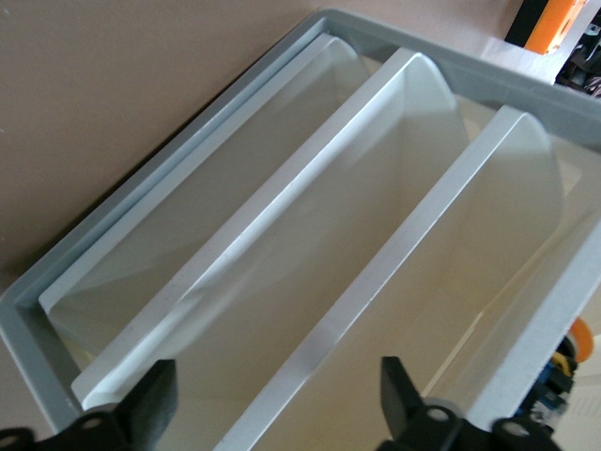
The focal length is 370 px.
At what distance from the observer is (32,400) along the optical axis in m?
0.258

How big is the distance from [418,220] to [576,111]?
96 millimetres

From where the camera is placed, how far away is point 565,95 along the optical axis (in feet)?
0.597

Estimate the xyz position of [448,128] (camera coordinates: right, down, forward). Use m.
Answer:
(0.091, -0.064, 0.228)

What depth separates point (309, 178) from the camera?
19.3 cm

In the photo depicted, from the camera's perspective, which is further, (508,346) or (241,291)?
(241,291)

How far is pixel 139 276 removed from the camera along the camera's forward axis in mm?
218

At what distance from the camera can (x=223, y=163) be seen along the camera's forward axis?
0.229 meters

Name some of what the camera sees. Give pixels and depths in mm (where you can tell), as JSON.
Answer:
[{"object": "orange box", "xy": [563, 23], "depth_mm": 525}, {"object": "drawer fronts", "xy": [376, 188]}]

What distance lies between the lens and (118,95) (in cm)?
19.2

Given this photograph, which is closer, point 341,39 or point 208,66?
point 208,66

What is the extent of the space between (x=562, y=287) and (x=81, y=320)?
0.801 feet

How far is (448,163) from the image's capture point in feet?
0.793

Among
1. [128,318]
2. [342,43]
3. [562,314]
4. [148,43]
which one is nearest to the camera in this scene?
[562,314]

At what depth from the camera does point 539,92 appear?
0.611ft

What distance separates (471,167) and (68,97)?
0.204 meters

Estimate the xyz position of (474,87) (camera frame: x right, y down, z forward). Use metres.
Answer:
(0.097, -0.081, 0.205)

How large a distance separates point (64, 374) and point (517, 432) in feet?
0.647
